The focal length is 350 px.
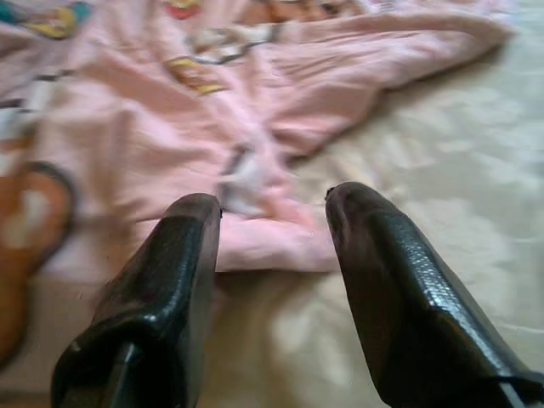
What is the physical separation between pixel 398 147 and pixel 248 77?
0.176m

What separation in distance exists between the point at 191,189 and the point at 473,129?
31.3 cm

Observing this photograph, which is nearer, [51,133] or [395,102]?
[51,133]

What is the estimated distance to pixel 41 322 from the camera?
235mm

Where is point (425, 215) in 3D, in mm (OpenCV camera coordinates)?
(138, 13, 297)

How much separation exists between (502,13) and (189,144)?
49.2 centimetres

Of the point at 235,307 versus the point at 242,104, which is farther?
the point at 242,104

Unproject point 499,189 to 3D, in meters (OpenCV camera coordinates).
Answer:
(0.215, -0.010, 0.312)

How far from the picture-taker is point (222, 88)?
1.100ft

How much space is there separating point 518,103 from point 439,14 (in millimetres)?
139

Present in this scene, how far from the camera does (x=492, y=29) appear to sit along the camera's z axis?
16.18 inches

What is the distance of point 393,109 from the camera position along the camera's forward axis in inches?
15.00

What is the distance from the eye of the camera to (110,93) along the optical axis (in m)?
0.313

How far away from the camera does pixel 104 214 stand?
0.776 ft

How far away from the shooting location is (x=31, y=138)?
0.953ft

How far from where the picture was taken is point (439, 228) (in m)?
0.289

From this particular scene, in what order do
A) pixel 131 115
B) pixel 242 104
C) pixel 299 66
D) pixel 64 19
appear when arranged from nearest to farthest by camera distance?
pixel 131 115 < pixel 242 104 < pixel 299 66 < pixel 64 19

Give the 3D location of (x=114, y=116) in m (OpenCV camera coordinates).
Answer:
(-0.123, -0.067, 0.269)

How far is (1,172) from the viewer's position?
0.946ft

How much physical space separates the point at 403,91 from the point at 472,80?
0.314 feet

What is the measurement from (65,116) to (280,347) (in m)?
0.249

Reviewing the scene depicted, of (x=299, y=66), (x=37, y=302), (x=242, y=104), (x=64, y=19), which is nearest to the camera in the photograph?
(x=37, y=302)

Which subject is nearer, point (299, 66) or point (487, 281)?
point (487, 281)
